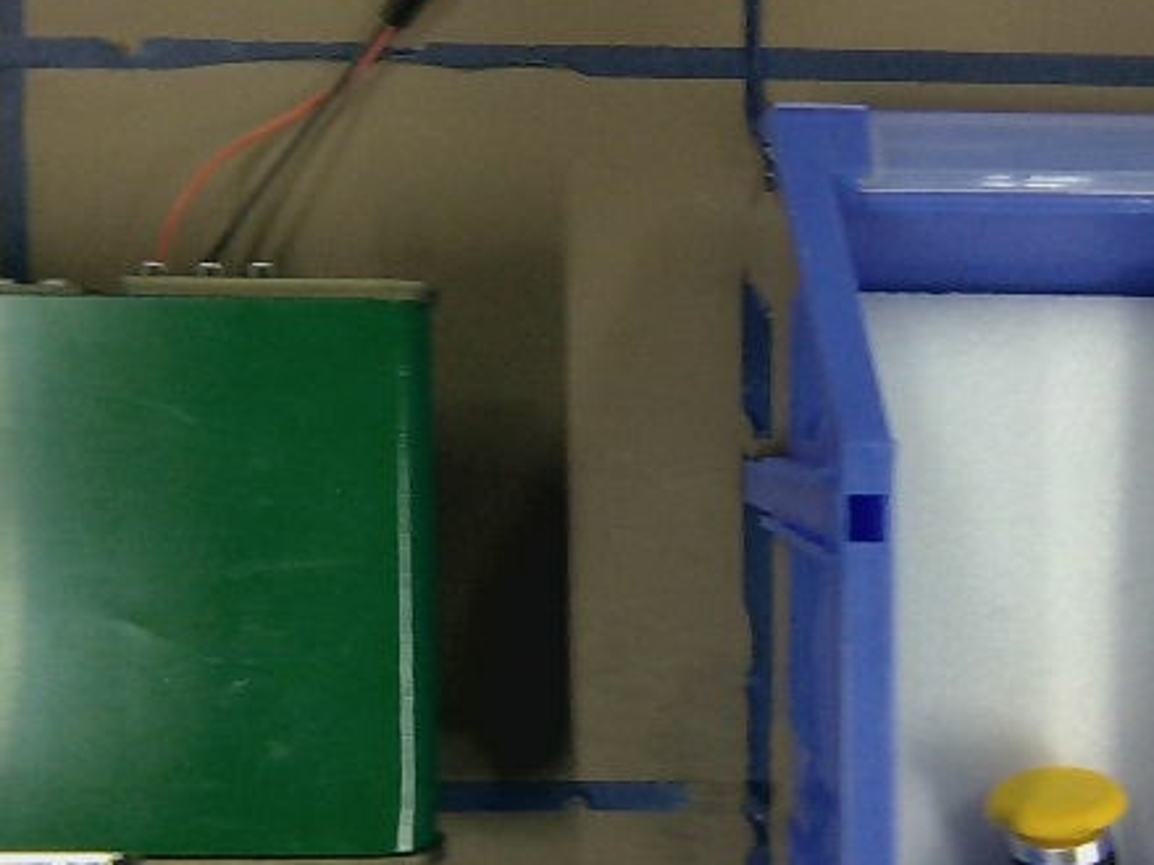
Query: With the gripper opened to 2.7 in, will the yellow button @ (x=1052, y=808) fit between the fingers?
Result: Yes.
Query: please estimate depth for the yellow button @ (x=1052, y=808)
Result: Around 35.1 cm.
